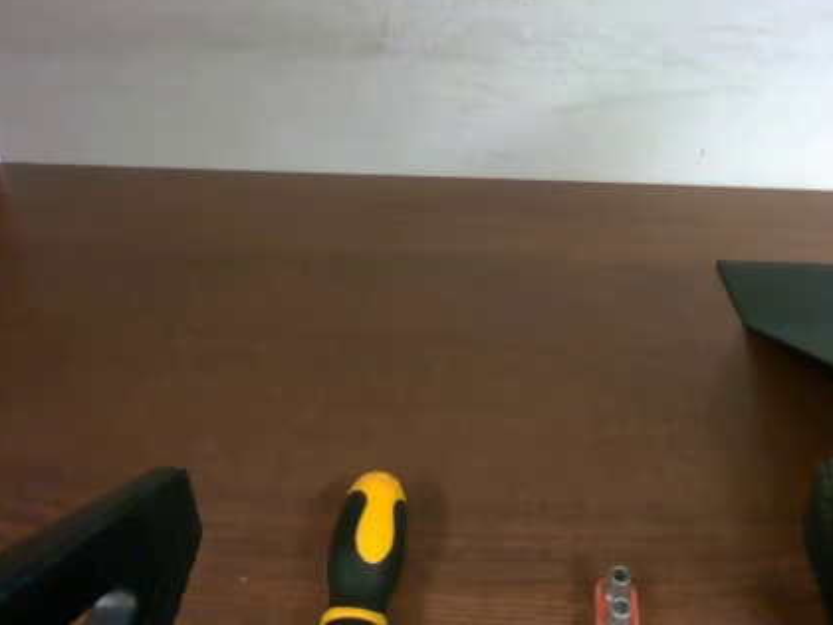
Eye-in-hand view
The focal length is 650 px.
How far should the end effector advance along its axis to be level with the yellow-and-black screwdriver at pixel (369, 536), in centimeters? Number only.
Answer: 10.7
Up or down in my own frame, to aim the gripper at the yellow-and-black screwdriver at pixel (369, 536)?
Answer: down
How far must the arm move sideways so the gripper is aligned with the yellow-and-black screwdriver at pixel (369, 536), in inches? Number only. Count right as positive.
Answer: -2.1
